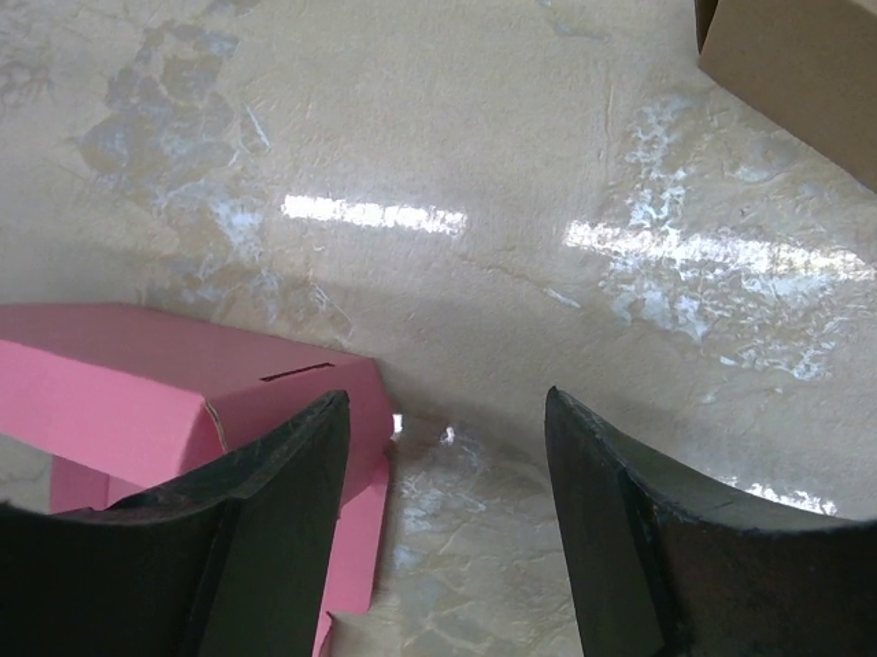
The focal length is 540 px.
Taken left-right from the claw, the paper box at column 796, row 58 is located 8.2 centimetres to the right.
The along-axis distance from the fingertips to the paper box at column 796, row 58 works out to 4.7 centimetres.
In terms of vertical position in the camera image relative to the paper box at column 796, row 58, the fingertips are further down.
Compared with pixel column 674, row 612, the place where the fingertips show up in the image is higher.
